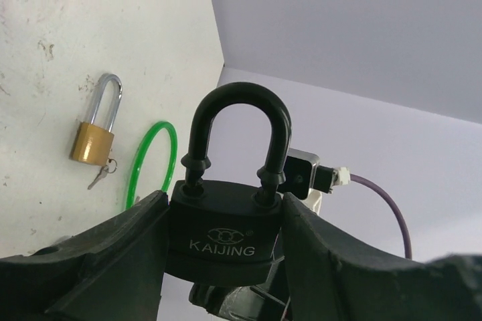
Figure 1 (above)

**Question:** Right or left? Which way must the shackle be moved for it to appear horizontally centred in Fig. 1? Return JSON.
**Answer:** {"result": "right"}

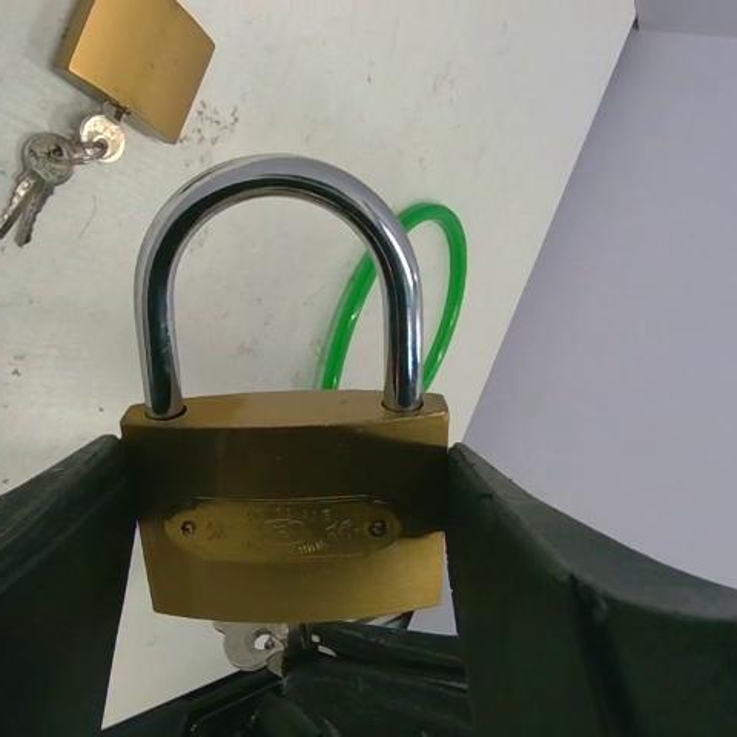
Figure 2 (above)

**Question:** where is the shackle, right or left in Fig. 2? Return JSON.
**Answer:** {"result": "left"}

